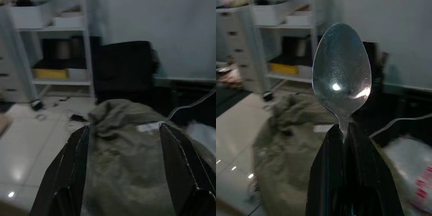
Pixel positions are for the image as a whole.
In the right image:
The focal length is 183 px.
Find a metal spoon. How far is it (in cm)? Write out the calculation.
Pixel: (341, 74)
Edges: (312, 79), (371, 79)
Apparent size = 371 - 312 = 59 px
Physical size ≈ 4.1 cm
Distance from the camera = focal length × physical size / apparent size = 183 × 4.1 / 59 = 12.7 cm
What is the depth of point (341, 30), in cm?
12.7
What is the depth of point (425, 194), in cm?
64.0
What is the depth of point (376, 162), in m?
0.073
